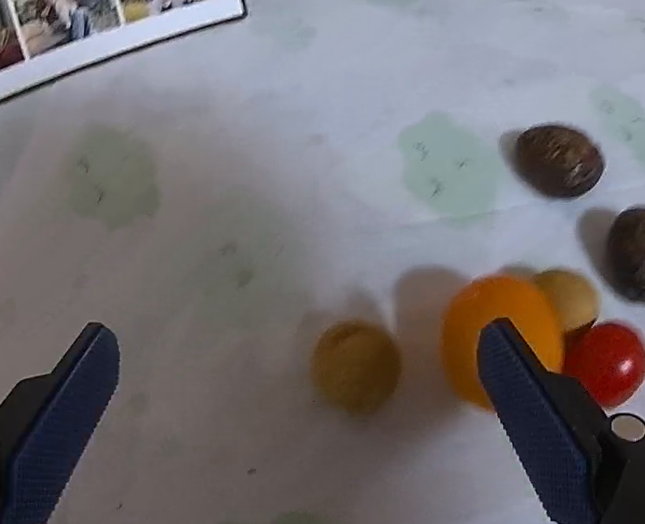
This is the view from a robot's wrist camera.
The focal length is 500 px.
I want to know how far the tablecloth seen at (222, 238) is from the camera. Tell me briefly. The estimated depth of the tablecloth seen at (222, 238) from the camera is 194 millimetres.
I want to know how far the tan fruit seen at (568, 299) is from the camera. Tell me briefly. The estimated depth of the tan fruit seen at (568, 299) from the camera is 153 millimetres.
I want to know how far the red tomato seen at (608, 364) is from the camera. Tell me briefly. The estimated depth of the red tomato seen at (608, 364) from the camera is 137 millimetres.
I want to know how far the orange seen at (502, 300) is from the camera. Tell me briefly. The estimated depth of the orange seen at (502, 300) from the camera is 139 millimetres.
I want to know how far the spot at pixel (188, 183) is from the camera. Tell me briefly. The estimated depth of the spot at pixel (188, 183) from the camera is 212 millimetres.
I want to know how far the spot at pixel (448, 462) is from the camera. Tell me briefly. The estimated depth of the spot at pixel (448, 462) from the camera is 142 millimetres.
